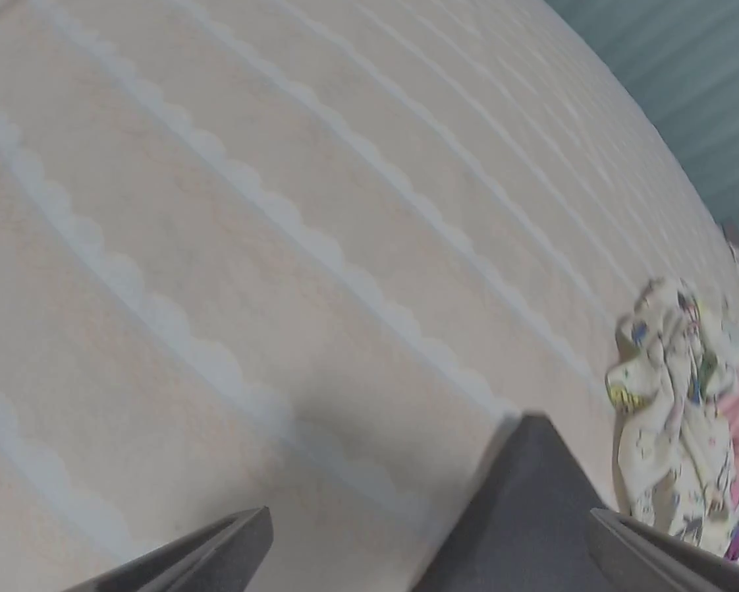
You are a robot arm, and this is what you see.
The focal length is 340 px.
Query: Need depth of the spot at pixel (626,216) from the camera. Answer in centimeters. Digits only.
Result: 37.5
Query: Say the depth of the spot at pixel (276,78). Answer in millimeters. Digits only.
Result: 211
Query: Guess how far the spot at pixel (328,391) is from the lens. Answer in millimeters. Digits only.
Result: 151
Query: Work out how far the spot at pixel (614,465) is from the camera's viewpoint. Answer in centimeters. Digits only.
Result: 20.7
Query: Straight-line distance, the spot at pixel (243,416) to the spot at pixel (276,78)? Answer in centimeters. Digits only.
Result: 20.7
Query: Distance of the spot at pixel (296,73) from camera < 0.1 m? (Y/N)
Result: N
